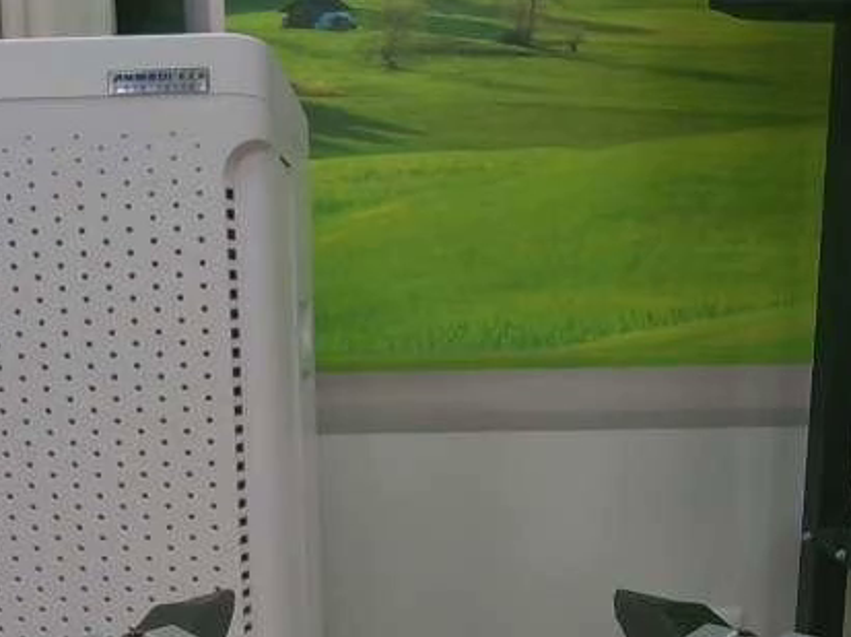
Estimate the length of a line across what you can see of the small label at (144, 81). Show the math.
True span ≈ 6.8 cm
Edges: (109, 82), (208, 80)
Span in the image = √((208 - 109)² + (82 - 80)²) = 99 px
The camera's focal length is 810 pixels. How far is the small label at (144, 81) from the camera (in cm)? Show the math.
Depth = focal length × true span / span in the image = 810 × 6.8 / 99 = 55.6 cm
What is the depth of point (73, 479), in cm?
59.3
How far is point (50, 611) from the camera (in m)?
0.609
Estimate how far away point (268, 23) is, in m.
1.026
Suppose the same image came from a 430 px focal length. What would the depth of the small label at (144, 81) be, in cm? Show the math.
Depth = focal length × true span / span in the image = 430 × 6.8 / 99 = 29.5 cm
